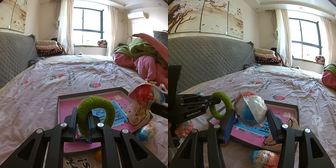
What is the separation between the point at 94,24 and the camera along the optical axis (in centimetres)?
285.7

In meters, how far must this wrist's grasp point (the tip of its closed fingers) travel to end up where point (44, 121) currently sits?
0.17

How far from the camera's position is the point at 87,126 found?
9.8 centimetres

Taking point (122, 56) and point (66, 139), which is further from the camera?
point (122, 56)

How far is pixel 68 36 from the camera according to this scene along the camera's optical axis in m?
2.19

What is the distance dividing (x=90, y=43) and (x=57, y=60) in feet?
8.58

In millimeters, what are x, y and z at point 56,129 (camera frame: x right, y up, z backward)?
(-27, -45, -67)

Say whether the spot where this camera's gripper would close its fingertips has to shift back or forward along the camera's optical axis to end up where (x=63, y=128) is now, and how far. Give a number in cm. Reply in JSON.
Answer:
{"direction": "back", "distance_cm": 5.8}

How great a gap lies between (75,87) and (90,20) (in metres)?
3.70

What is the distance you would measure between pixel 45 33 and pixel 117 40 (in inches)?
105.83

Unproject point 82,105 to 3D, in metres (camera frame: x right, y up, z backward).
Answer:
(-0.002, -0.029, -0.105)

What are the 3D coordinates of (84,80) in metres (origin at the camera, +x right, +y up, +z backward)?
(0.000, 0.026, -0.503)

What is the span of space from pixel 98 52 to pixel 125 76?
2.56 m

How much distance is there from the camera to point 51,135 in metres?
0.06

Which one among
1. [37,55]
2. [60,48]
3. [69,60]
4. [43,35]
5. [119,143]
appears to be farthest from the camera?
[43,35]

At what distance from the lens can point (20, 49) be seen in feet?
2.47

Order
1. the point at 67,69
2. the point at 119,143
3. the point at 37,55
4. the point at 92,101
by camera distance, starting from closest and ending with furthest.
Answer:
1. the point at 119,143
2. the point at 92,101
3. the point at 67,69
4. the point at 37,55

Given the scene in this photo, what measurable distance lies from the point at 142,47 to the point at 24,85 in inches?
43.39

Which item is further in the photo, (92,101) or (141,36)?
(141,36)

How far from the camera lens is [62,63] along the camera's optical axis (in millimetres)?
864

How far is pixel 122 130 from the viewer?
0.06 m

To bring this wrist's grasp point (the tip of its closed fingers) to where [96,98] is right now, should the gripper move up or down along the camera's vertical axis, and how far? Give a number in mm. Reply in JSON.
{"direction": "up", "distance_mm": 22}

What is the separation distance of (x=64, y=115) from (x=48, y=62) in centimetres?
103.9

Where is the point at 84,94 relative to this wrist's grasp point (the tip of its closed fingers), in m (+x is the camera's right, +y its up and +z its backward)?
(0.005, -0.001, -0.209)

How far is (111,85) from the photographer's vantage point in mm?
454

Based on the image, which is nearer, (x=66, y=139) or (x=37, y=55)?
(x=66, y=139)

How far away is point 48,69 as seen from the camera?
66.4 cm
